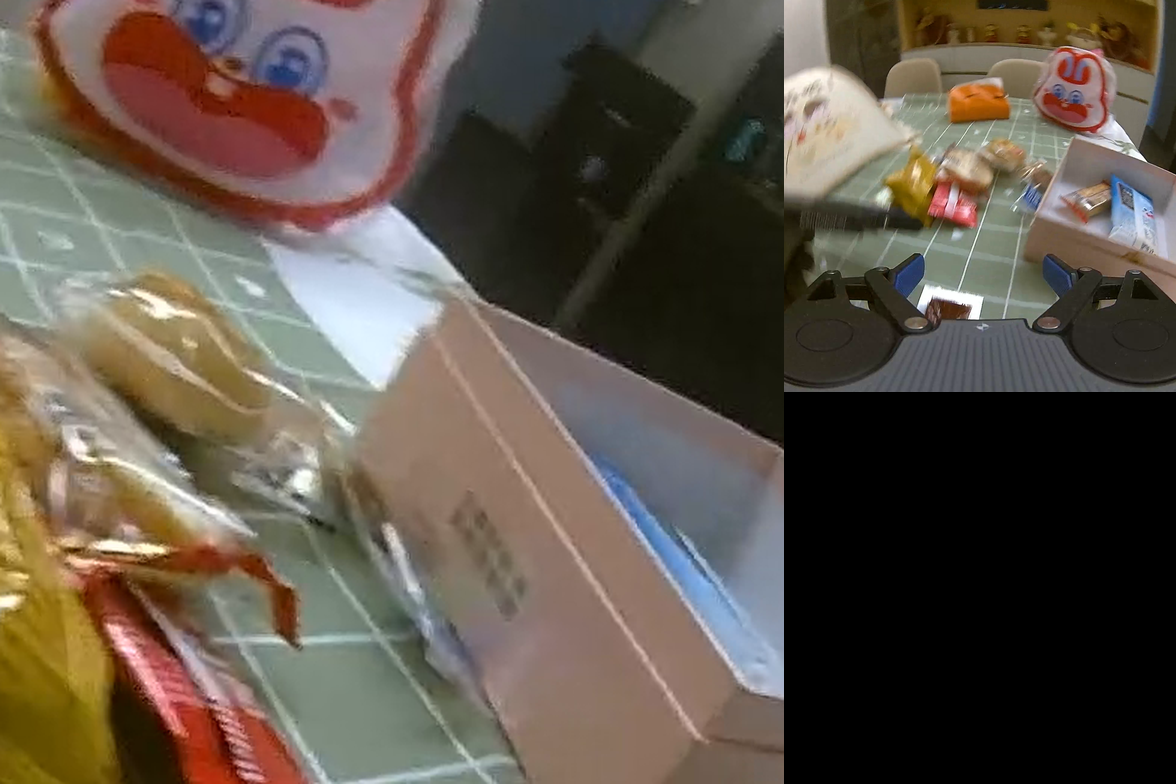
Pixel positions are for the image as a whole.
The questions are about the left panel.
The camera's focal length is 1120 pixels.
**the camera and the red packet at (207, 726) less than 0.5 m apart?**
yes

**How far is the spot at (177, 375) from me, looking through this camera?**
I'd estimate 0.29 m.

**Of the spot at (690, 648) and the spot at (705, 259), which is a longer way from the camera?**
The spot at (705, 259) is the more distant one.

